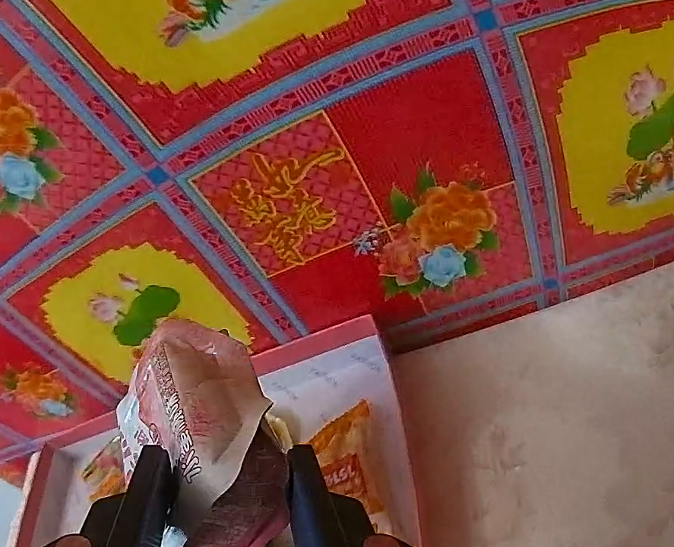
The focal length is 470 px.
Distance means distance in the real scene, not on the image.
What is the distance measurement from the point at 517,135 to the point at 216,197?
133 millimetres

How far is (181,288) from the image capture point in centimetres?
23.1

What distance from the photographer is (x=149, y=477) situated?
88mm

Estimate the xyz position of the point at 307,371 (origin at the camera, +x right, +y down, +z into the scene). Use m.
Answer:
(-0.017, 0.058, 0.271)

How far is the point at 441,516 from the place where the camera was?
0.622ft

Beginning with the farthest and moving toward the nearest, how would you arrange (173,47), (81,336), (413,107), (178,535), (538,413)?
(81,336)
(538,413)
(413,107)
(173,47)
(178,535)

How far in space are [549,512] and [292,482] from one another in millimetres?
138

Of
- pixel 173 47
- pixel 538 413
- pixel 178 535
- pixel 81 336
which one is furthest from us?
pixel 81 336

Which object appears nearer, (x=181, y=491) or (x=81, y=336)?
(x=181, y=491)

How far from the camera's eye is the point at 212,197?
0.196 meters

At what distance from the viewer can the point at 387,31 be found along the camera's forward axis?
15.3 cm

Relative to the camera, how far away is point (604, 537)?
15.0 cm

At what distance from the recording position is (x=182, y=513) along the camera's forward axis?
9.4cm

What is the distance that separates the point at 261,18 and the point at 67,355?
23.5 centimetres

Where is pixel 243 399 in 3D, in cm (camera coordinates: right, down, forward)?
(-2.2, 3.1, 10.8)

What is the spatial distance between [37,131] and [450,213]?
0.185m

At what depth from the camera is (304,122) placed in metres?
0.178

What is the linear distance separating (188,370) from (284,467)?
3.5 cm

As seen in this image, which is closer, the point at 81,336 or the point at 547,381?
the point at 547,381

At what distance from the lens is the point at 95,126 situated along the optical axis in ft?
0.545

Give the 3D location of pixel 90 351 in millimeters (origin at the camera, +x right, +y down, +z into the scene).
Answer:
(-153, 47, 259)

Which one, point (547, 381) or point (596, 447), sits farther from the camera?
point (547, 381)

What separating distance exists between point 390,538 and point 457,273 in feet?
0.566
